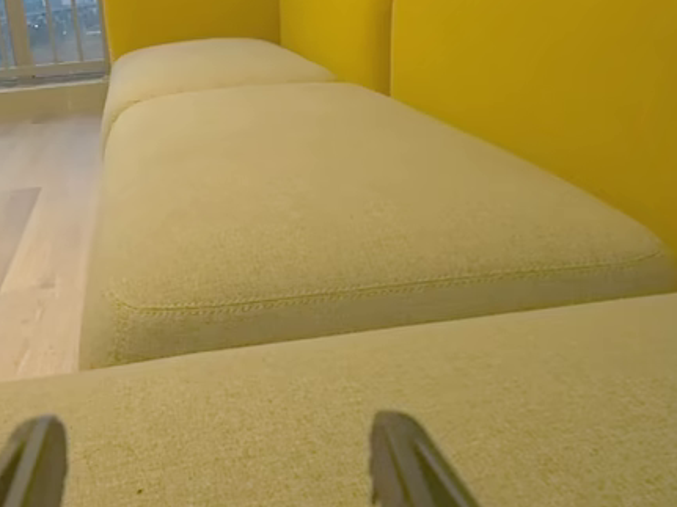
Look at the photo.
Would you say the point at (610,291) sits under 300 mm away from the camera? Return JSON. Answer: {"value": false}
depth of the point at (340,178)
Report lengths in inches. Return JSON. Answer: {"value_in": 36.3}
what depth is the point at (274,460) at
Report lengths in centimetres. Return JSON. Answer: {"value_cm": 35.8}
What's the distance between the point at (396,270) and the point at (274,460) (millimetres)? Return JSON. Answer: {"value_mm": 385}
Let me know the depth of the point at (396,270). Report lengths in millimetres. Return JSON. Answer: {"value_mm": 725}
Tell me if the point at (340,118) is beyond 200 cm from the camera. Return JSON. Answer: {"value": false}
